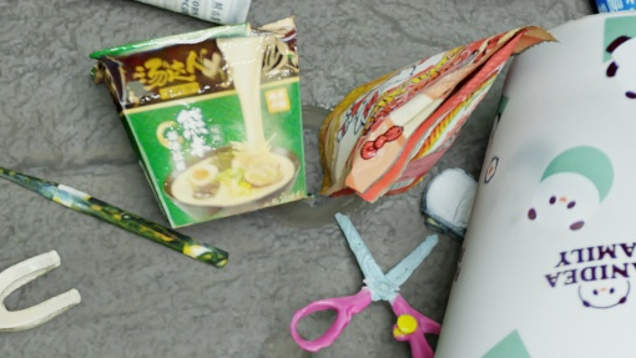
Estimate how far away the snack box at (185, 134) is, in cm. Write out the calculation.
Opposite edges: (92, 75), (296, 36)
True span: about 12.1 cm
Span in the image = sqrt((296 - 92)^2 + (75 - 36)^2) = 208 px
Focal length: about 1140 px
Distance = focal length * true span / span in the image = 1140 * 12.1 / 208 = 66.3 cm
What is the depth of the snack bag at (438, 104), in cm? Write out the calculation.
Opposite edges: (362, 199), (536, 26)
True span: about 13.8 cm
Span in the image = sqrt((536 - 362)^2 + (199 - 26)^2) = 245 px
Distance = focal length * true span / span in the image = 1140 * 13.8 / 245 = 64.2 cm
